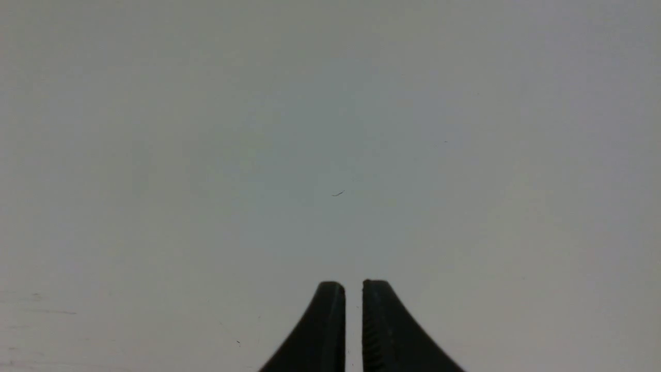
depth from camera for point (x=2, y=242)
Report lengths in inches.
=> approximately 13.5 in
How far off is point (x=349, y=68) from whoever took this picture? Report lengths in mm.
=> approximately 324 mm
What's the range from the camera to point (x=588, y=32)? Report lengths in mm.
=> approximately 318 mm
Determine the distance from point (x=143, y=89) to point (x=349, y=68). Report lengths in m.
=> approximately 0.145 m
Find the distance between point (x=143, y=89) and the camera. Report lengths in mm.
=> approximately 330 mm
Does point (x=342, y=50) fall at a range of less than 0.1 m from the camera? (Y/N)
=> N
